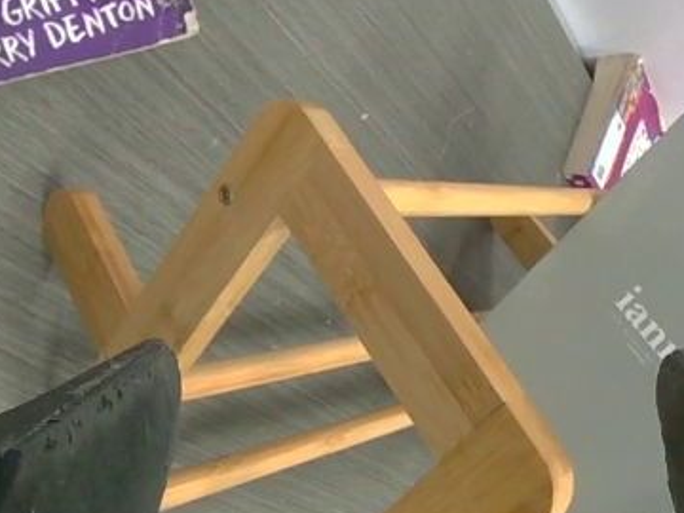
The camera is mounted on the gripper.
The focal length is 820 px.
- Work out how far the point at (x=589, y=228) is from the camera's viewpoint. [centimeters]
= 44.3
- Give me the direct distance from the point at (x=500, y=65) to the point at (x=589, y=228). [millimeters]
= 200
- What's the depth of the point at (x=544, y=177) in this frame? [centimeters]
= 65.7
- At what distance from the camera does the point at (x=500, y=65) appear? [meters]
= 0.598
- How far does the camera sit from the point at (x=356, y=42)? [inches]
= 19.0
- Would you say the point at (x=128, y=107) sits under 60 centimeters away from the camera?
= yes
